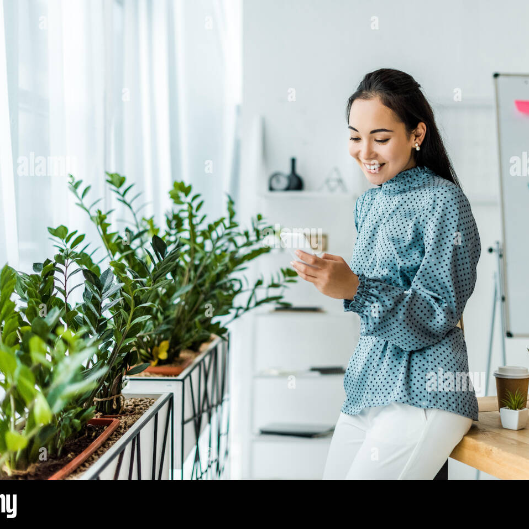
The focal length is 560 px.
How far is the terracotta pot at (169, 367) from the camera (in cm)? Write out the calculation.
Edges: (143, 370), (192, 361)
True span ≈ 15.2 cm
Apparent span = sqrt((192 - 143)^2 + (370 - 361)^2) = 50 px
Distance from the camera = focal length * true span / apparent span = 560 * 15.2 / 50 = 170.2 cm
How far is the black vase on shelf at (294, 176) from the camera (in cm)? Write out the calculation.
Edges: (293, 157), (288, 190)
True span ≈ 16.2 cm
Apparent span = sqrt((293 - 288)^2 + (190 - 157)^2) = 33 px
Distance from the camera = focal length * true span / apparent span = 560 * 16.2 / 33 = 274.9 cm
